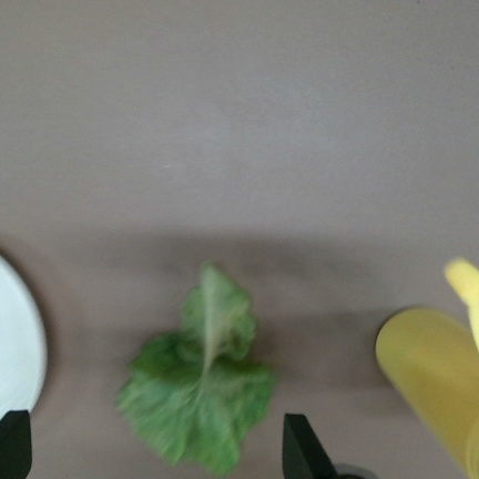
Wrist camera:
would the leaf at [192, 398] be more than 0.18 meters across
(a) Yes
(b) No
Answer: (b) No
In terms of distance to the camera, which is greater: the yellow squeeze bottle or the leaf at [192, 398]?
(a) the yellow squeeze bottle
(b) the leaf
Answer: (b) the leaf
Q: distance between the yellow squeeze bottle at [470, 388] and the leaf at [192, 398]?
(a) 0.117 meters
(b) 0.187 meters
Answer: (b) 0.187 meters
